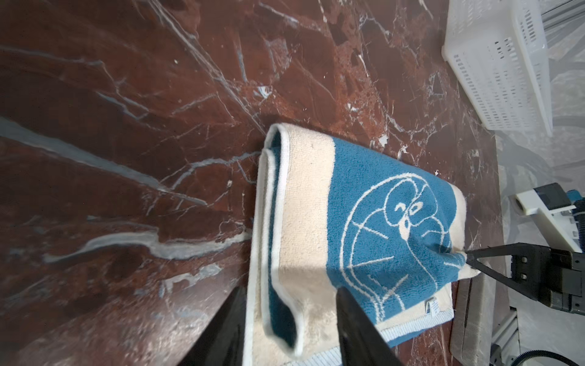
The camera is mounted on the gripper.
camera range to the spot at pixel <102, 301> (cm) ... 11.0
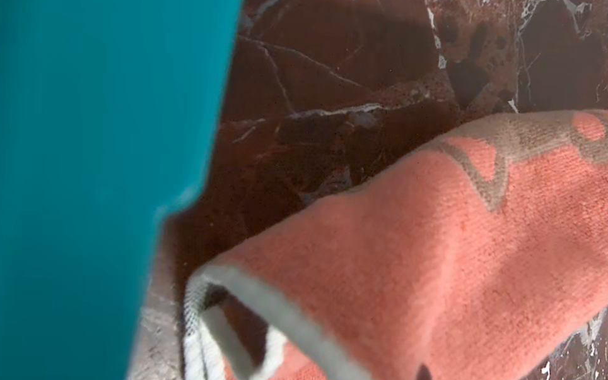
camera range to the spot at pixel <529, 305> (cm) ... 12.8
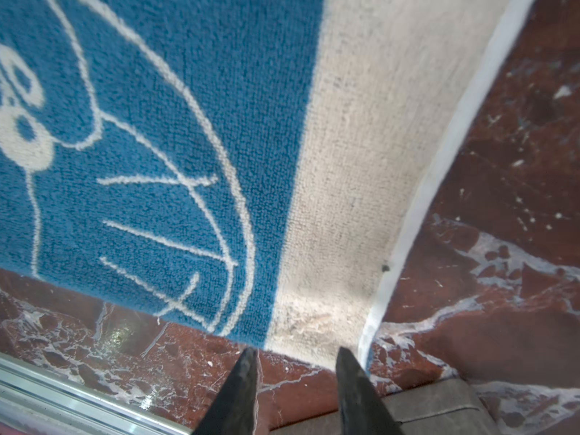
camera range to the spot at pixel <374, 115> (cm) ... 9.0
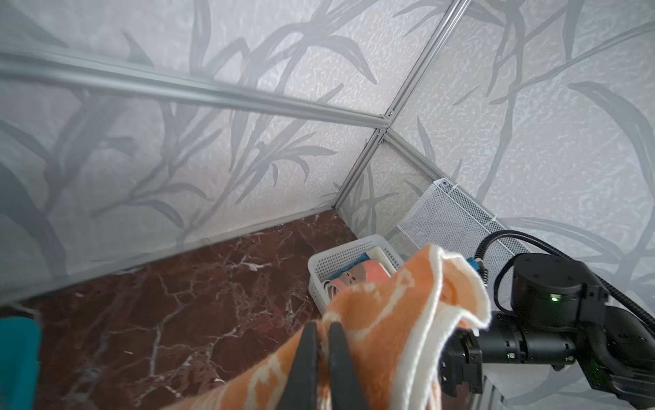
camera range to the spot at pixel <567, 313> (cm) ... 24.4
